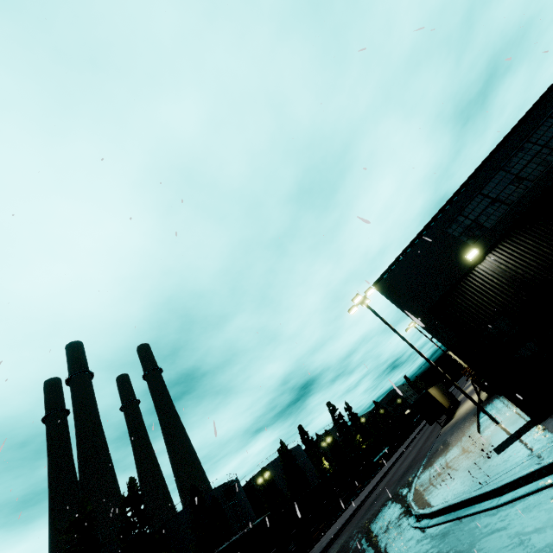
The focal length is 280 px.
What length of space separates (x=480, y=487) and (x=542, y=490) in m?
2.65

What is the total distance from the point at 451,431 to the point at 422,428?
46413 millimetres

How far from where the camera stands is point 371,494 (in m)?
31.6

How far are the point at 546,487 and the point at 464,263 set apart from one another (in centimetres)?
818

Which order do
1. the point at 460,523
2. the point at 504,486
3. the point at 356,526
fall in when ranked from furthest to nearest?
the point at 356,526, the point at 460,523, the point at 504,486

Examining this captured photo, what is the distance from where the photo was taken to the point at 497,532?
22.6ft

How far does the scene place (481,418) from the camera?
19688 mm

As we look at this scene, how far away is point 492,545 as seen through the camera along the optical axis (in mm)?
6590

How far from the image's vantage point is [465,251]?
12.4 m

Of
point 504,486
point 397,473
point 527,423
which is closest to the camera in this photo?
point 504,486

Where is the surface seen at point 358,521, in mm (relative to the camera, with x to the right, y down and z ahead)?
(6912, 20736, 23406)

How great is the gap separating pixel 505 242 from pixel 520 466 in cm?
820

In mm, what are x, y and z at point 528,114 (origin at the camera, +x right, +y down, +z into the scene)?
(10967, -7054, 12039)

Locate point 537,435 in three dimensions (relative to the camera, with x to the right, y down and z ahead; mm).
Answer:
(8634, 5255, 9164)

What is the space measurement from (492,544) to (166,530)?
51381mm

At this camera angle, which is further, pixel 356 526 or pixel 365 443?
pixel 365 443

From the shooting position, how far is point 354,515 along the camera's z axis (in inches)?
1089

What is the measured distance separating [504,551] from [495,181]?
13.1 meters

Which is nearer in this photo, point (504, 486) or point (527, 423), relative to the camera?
point (504, 486)

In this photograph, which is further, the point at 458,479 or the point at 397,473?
the point at 397,473

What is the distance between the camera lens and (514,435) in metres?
10.2

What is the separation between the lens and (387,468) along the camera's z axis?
1582 inches

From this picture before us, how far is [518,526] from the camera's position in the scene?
6.46 meters
